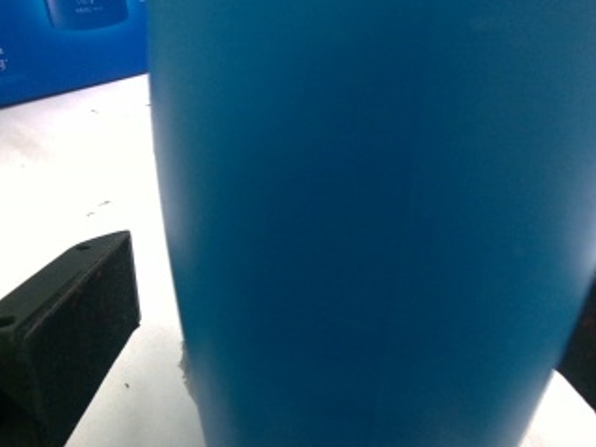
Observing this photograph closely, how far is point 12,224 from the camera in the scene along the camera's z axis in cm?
18.0

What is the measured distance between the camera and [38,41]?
0.304 m

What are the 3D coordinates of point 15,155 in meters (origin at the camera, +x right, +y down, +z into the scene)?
(-0.171, -0.041, 0.239)

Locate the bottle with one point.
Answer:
(405, 203)

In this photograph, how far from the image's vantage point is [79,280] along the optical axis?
7.0 centimetres

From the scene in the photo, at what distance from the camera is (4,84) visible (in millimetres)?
299

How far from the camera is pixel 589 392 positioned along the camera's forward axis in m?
0.075

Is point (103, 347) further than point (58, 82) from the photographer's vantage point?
No

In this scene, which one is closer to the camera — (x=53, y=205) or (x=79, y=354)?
(x=79, y=354)

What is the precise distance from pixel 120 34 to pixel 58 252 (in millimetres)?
265

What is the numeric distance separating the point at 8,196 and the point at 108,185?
1.92 inches

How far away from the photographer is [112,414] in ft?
0.355

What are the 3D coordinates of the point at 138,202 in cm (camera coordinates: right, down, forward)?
(-7.8, -1.0, 19.5)

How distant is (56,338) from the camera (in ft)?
0.207

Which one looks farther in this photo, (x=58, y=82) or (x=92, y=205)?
(x=58, y=82)

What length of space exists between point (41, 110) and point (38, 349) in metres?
0.309

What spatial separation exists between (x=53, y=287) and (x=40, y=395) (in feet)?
0.057

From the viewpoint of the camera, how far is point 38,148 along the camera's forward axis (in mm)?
248
